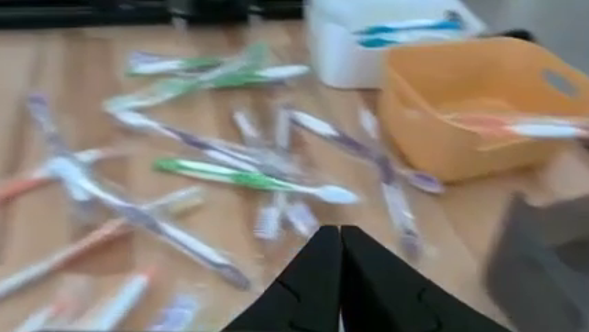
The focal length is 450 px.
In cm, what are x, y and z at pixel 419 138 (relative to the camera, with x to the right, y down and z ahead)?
(11.4, -2.5, 41.0)

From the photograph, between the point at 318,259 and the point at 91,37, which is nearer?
the point at 318,259

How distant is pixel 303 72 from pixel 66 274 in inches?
13.63

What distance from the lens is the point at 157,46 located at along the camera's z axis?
57.3 centimetres

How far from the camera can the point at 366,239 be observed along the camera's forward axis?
96 mm

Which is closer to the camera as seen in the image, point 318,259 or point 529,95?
point 318,259

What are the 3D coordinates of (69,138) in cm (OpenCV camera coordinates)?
(-21.4, -2.6, 42.4)

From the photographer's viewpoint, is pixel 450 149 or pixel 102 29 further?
pixel 102 29

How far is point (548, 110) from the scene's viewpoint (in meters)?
0.488

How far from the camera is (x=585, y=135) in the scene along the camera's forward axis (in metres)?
0.404

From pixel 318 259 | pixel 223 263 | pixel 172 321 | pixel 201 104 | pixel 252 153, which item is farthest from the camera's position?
pixel 201 104

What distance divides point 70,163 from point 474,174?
359 mm

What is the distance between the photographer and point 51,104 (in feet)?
1.509

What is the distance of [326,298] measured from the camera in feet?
0.225

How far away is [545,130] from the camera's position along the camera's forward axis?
1.349 feet

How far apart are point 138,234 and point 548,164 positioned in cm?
41.3

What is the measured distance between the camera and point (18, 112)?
1.459 feet

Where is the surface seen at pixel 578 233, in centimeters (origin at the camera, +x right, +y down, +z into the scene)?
(23.2, 5.5, 36.2)

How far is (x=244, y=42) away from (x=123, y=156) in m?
0.265

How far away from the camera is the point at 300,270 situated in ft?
0.260

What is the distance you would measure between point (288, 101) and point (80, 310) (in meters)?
0.303

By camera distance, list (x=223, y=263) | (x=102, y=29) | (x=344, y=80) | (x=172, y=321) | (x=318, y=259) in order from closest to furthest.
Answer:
(x=318, y=259) → (x=172, y=321) → (x=223, y=263) → (x=344, y=80) → (x=102, y=29)

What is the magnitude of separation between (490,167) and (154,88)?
36.1cm
